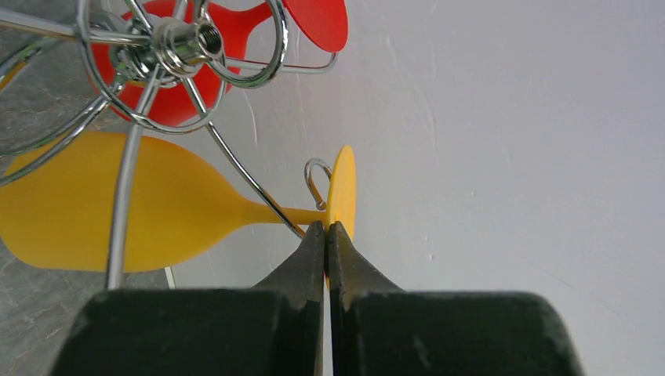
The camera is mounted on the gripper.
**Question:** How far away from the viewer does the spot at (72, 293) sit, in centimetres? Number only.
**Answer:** 37.3

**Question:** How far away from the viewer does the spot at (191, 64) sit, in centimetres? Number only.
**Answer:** 11.3

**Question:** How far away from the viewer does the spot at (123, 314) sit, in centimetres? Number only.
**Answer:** 3.3

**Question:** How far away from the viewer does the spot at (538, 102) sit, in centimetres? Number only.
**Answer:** 30.2

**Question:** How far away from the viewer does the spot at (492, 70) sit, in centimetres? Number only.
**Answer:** 31.1

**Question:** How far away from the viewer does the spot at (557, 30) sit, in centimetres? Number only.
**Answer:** 28.6

